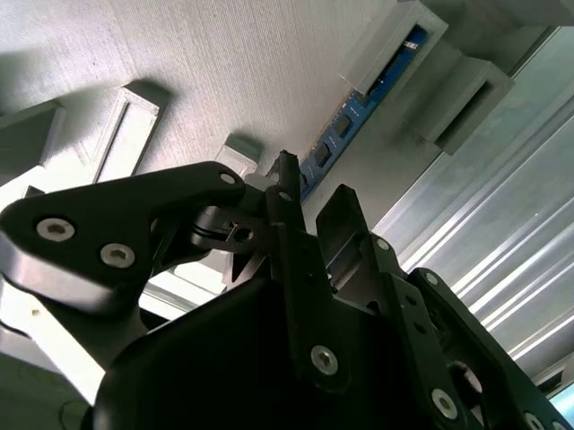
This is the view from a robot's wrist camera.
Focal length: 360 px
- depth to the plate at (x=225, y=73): 15.1 cm
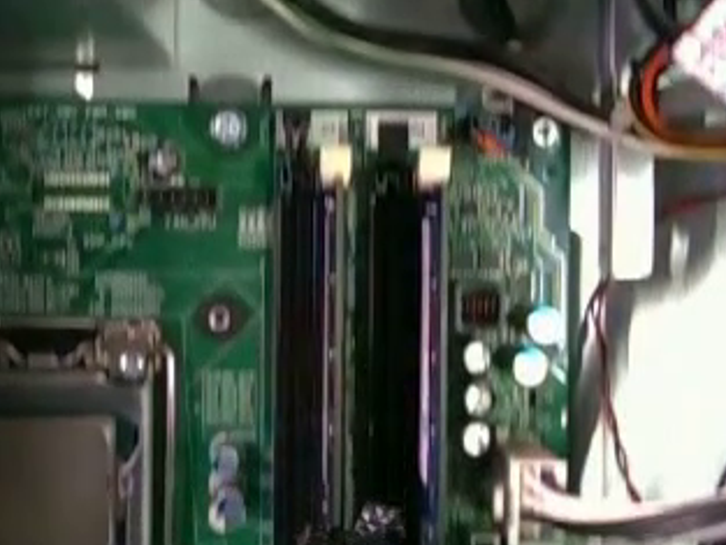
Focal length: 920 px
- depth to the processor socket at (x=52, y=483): 20.4 cm
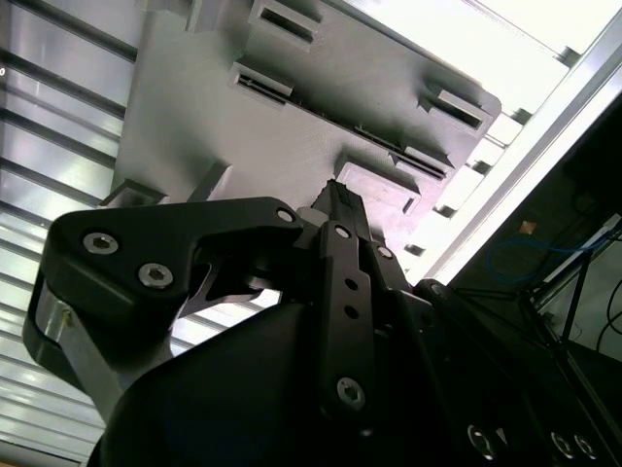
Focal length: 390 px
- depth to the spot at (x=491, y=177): 26.9 cm
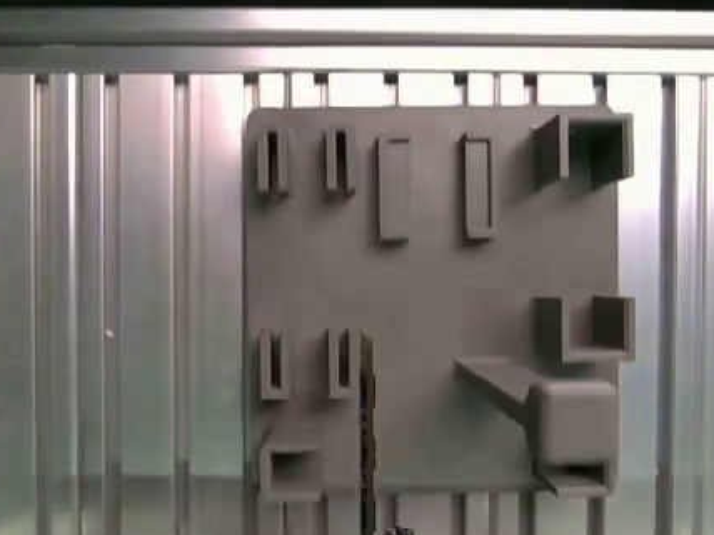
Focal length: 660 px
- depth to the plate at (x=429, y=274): 37.1 cm
